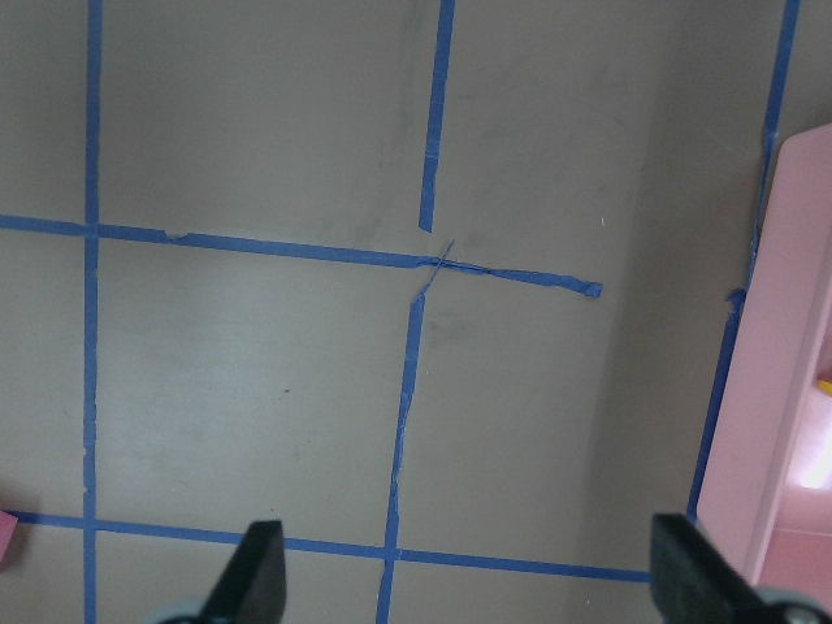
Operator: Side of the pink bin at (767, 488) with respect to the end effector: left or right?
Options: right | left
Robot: right
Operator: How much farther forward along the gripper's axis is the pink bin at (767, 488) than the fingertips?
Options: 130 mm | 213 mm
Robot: 213 mm
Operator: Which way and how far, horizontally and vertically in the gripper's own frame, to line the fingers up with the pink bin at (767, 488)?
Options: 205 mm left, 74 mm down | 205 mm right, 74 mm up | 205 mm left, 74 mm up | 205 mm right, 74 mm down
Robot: 205 mm right, 74 mm down
